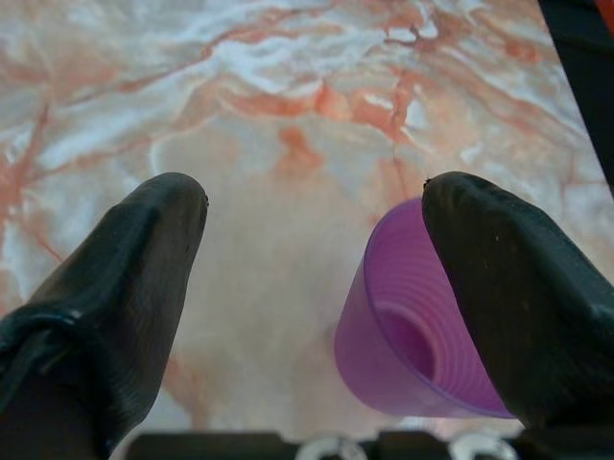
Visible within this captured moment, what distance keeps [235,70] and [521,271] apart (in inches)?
11.18

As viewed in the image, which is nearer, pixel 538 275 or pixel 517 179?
pixel 538 275

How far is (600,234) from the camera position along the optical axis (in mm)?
269

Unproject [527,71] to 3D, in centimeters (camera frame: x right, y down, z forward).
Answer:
(22.2, -14.7, 38.3)

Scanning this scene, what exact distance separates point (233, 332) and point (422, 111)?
0.232m

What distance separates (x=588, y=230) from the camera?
0.270 m

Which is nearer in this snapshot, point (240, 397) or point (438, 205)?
point (438, 205)

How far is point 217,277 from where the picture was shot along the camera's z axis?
0.200m

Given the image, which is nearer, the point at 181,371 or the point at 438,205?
the point at 438,205

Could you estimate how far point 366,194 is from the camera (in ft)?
0.824

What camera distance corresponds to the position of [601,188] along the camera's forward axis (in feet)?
0.980

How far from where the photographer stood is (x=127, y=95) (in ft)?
0.873

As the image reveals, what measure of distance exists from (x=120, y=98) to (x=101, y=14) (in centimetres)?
10.5

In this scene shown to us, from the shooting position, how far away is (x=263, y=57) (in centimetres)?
31.8

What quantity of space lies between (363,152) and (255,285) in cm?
12.8

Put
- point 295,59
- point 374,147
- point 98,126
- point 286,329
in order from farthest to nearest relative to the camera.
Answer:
1. point 295,59
2. point 374,147
3. point 98,126
4. point 286,329

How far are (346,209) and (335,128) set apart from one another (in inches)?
2.89

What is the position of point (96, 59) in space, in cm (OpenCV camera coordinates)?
(-15.1, -11.6, 28.2)

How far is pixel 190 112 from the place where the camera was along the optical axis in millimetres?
266

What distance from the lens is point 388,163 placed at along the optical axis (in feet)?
0.891

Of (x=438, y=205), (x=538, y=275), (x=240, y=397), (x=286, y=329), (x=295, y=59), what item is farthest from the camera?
(x=295, y=59)

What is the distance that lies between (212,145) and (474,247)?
0.207 meters

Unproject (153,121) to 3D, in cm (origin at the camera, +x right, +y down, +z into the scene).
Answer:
(-10.0, -6.5, 25.6)
